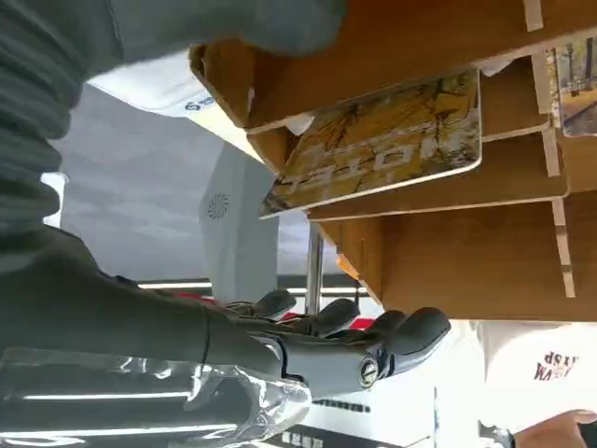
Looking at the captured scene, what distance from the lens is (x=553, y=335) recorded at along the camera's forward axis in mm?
760

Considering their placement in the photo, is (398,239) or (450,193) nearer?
(450,193)

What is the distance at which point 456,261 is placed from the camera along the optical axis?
22.3 cm

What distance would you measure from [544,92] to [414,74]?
38 mm

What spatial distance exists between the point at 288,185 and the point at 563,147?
0.14 metres

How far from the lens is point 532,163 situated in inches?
5.46

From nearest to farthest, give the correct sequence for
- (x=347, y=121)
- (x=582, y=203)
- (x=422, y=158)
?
(x=422, y=158) → (x=347, y=121) → (x=582, y=203)

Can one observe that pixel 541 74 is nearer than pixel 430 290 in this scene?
Yes

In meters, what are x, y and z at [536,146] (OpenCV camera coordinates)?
(0.086, -0.028, 0.139)

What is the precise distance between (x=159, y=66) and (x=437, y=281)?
19.1 centimetres

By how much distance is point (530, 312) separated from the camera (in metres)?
0.19

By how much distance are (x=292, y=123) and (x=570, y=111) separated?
0.11 m

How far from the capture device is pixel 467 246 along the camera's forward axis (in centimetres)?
22.2

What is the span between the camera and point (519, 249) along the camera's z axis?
20.5 centimetres

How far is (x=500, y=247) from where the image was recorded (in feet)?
0.69

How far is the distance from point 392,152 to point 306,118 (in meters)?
0.06

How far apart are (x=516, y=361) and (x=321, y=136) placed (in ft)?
2.77

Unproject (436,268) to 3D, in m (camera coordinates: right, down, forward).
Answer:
(0.080, 0.026, 0.229)

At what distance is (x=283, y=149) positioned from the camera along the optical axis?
17.8 cm

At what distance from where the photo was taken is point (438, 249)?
0.759ft

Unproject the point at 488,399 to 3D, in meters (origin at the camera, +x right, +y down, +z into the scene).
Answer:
(0.402, 0.370, 0.818)

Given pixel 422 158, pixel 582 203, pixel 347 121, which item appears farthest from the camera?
pixel 582 203

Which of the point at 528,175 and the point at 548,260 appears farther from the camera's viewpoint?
the point at 548,260
